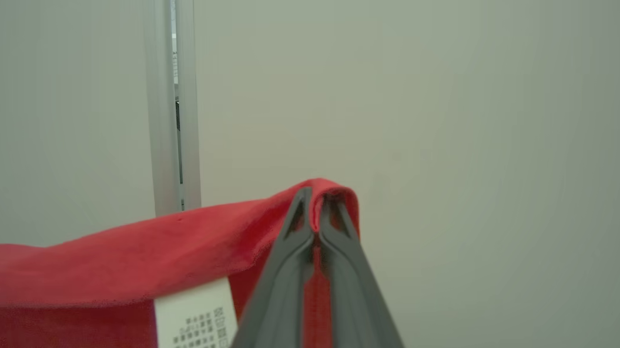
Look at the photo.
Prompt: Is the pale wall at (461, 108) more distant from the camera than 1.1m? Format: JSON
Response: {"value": false}

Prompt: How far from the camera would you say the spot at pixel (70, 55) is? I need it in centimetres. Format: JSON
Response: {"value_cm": 45.7}

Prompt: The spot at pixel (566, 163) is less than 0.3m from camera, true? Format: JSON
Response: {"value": false}

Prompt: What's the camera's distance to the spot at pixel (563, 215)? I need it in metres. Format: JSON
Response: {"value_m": 0.452}

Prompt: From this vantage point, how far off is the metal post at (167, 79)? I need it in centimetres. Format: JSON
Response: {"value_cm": 45.9}

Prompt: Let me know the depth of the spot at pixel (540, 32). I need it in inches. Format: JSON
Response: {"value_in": 15.9}

